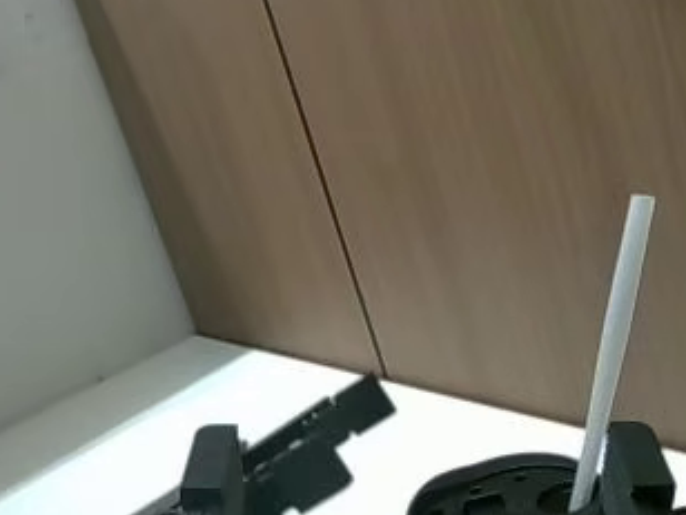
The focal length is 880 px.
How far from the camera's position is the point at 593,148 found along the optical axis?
1.489 ft

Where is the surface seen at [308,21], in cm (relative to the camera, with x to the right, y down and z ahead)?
(-2.3, -16.1, 60.1)

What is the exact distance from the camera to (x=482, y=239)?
0.555 meters

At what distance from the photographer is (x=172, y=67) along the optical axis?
791 mm

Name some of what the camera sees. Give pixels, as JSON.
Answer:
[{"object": "straw", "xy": [615, 337]}]

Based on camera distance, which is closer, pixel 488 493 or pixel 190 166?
pixel 488 493

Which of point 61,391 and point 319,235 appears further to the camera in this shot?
point 61,391

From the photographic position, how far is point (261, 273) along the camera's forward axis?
826mm

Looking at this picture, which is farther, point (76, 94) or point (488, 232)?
point (76, 94)

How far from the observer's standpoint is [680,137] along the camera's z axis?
0.410 m

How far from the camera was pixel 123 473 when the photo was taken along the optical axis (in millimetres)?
714

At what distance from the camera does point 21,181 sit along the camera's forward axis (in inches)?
34.98

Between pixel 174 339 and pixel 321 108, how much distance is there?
444mm

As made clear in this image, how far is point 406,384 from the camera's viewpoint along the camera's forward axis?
70.0 cm

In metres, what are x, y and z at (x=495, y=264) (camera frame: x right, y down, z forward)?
(0.097, 0.004, 0.555)

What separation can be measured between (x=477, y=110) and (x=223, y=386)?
40.5 cm

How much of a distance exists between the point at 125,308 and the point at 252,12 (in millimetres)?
429

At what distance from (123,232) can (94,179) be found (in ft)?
0.215
